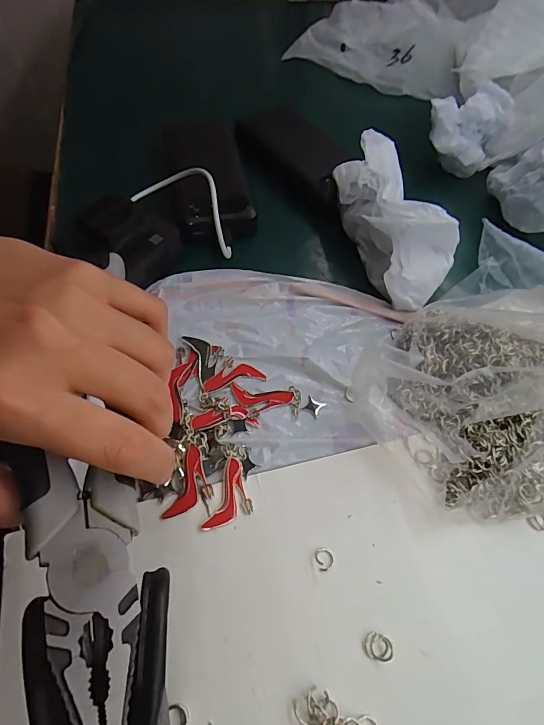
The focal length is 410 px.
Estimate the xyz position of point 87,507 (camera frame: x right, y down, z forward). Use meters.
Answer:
(-0.067, 0.053, 0.148)

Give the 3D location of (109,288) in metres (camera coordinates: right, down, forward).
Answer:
(-0.067, -0.030, 0.166)

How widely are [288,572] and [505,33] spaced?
56.1cm

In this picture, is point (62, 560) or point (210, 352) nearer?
point (62, 560)

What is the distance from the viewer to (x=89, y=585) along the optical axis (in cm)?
13.7

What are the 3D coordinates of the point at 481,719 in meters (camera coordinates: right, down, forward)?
(0.110, 0.187, 0.213)

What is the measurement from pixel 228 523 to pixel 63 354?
0.162 m

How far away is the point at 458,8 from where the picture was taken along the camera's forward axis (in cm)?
63.7

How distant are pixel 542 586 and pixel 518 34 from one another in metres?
0.519

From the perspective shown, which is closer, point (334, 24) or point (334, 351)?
point (334, 351)

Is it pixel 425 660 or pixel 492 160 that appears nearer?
pixel 425 660

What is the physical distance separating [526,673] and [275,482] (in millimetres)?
171

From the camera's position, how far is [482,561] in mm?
251

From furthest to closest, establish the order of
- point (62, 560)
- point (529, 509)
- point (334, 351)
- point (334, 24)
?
point (334, 24)
point (334, 351)
point (529, 509)
point (62, 560)

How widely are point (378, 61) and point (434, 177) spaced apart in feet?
0.563

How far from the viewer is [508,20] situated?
0.425 metres

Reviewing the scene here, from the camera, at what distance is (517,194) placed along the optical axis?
373 mm

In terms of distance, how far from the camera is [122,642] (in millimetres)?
134

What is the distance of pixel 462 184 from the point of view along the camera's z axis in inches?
18.26

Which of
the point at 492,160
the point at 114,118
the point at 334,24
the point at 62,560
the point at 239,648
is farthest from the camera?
the point at 114,118

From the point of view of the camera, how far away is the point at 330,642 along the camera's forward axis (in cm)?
22.6

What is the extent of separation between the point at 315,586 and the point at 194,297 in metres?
0.228

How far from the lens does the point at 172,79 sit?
692 mm
